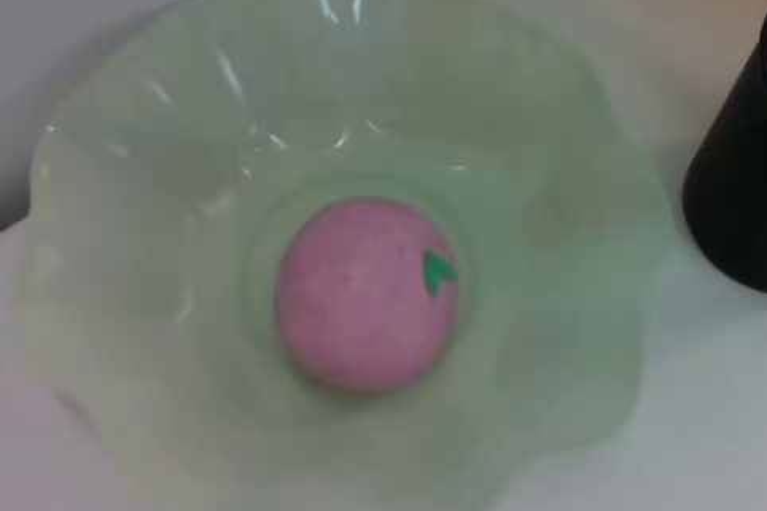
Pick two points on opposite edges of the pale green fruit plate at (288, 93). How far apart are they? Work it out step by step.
Actual span: about 21.2 cm
Opposite edges: (31, 216), (644, 290)
Span in the image = sqrt((644 - 31)^2 + (290 - 216)^2) = 617 px
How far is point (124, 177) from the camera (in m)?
0.359
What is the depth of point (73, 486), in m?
0.337
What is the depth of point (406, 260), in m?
0.325
